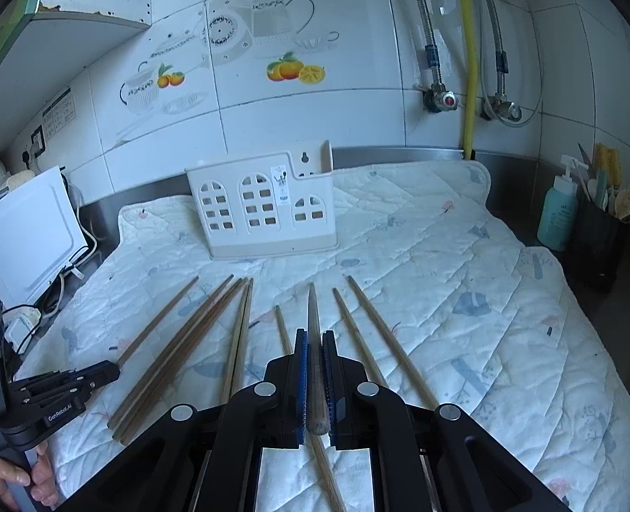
the loose chopstick at pixel column 334, row 488 / pixel column 127, row 214 distance: 62.5 cm
viewer distance to pixel column 326, row 83: 39.4 cm
real distance pixel column 529, row 312 to pixel column 422, row 116: 36.9 cm
depth at pixel column 529, row 312: 21.1 cm
estimated 3D distance, pixel column 160, row 66 to pixel column 458, row 76: 56.3 cm
